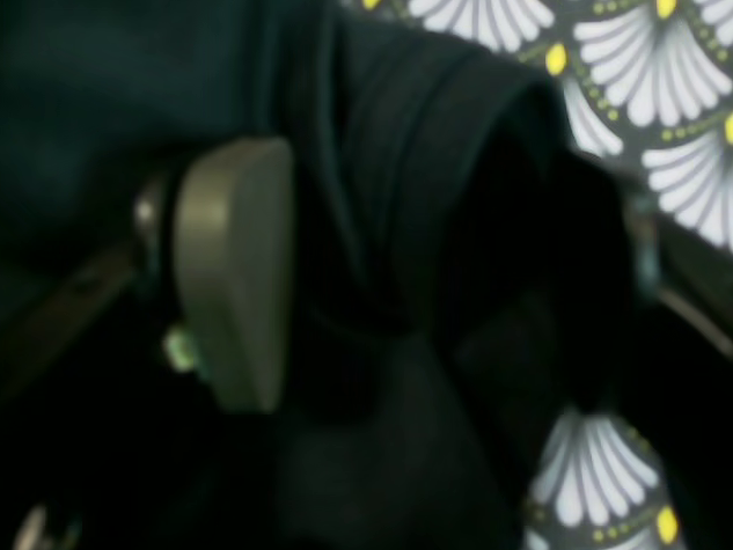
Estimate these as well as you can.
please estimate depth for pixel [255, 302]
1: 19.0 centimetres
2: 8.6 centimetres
2
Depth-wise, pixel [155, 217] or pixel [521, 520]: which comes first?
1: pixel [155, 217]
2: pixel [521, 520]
1
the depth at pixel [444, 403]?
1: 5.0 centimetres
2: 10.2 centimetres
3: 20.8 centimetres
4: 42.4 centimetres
2
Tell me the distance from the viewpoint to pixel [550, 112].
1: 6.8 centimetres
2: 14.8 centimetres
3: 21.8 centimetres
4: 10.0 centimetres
4
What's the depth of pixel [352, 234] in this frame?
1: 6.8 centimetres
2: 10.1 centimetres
2
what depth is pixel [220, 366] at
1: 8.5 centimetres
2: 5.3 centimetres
1
